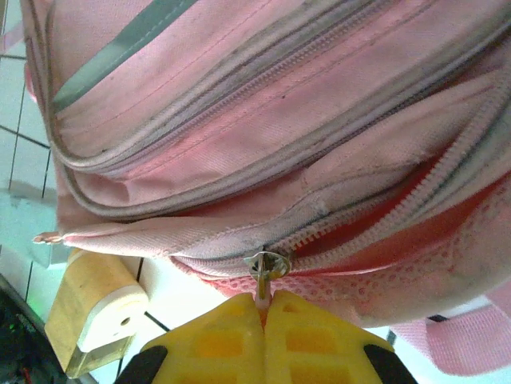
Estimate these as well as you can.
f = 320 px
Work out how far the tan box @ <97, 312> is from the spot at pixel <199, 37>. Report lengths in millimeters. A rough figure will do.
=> 203 mm
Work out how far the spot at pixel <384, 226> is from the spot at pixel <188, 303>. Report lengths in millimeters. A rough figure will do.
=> 180 mm
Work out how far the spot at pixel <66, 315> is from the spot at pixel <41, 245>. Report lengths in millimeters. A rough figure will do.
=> 110 mm
